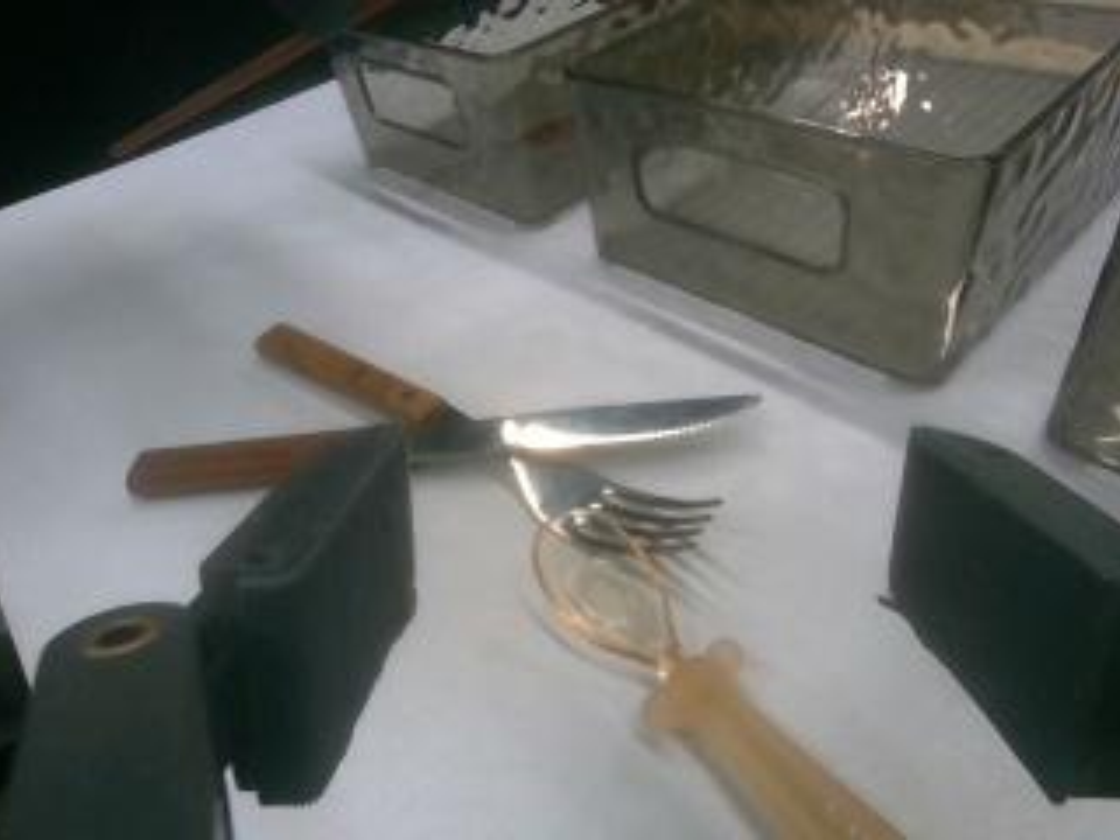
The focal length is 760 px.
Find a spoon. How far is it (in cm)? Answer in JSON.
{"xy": [607, 596], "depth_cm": 20.0}
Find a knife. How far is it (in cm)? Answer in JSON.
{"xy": [225, 463], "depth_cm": 24.3}
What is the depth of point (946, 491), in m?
0.089
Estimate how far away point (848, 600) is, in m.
0.190
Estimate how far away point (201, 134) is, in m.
0.498
